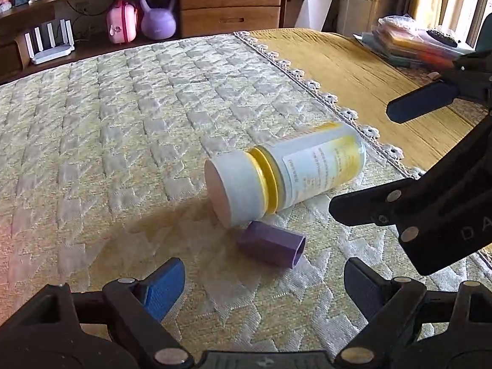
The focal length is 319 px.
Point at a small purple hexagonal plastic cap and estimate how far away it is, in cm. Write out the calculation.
Pixel: (272, 243)
Edge pixels: (264, 264), (276, 226)
Apparent size = sqrt((276 - 264)^2 + (264 - 226)^2) = 40 px
Real size ≈ 2.3 cm
Depth = focal length * real size / apparent size = 319 * 2.3 / 40 = 18.3 cm
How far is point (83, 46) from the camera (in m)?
1.345
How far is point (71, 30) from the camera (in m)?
1.346
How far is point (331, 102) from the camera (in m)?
0.337
